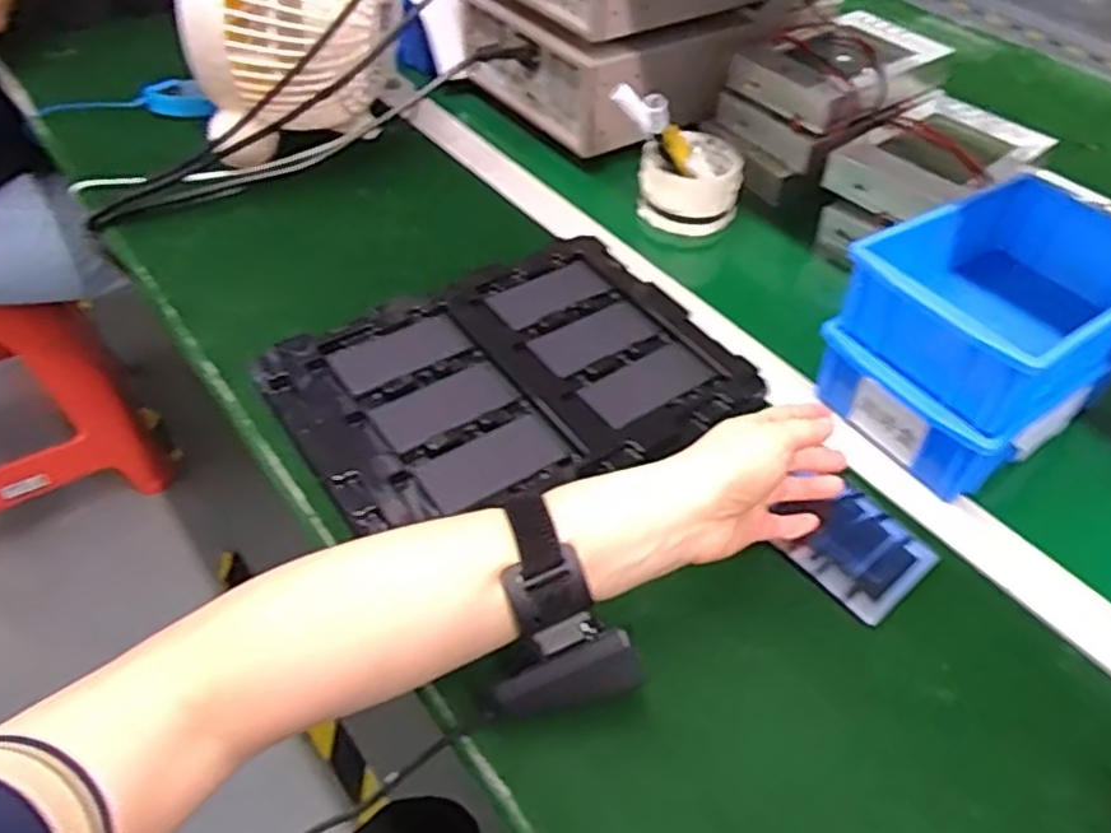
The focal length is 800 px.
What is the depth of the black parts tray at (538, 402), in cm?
53.0
